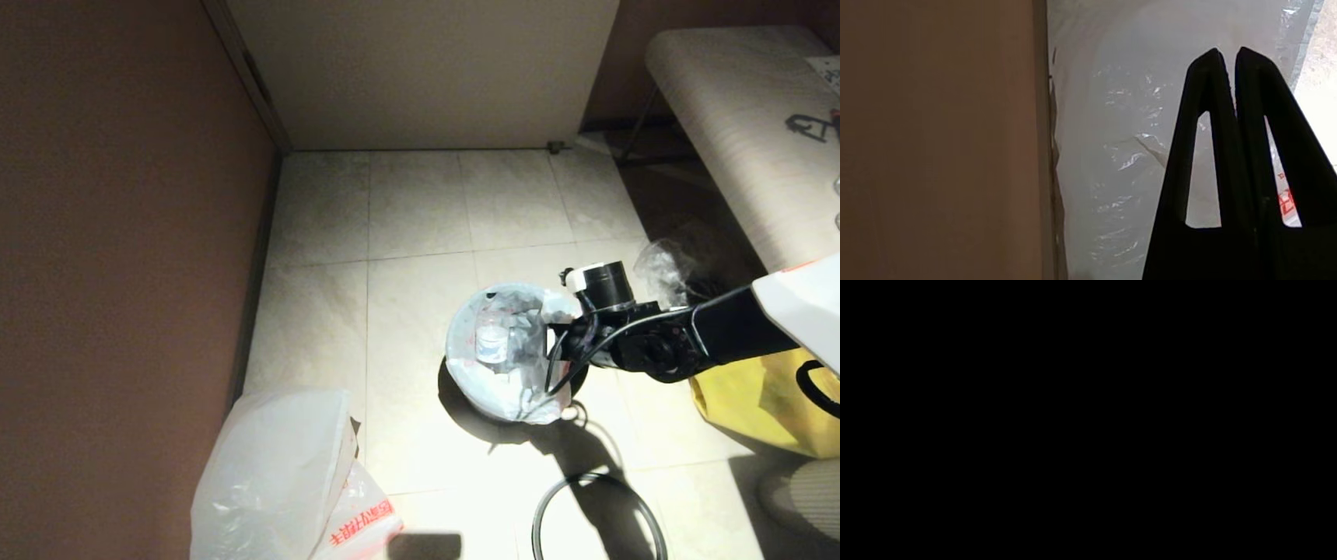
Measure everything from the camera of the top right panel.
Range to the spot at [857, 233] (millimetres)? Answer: 277 mm.
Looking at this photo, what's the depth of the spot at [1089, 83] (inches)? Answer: 19.7 in.
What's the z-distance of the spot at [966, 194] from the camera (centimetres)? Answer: 41.1 cm.
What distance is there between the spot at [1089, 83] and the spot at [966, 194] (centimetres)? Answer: 15.3 cm.
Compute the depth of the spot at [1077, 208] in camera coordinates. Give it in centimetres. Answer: 49.5 cm.
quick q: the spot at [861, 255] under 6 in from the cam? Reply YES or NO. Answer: NO.
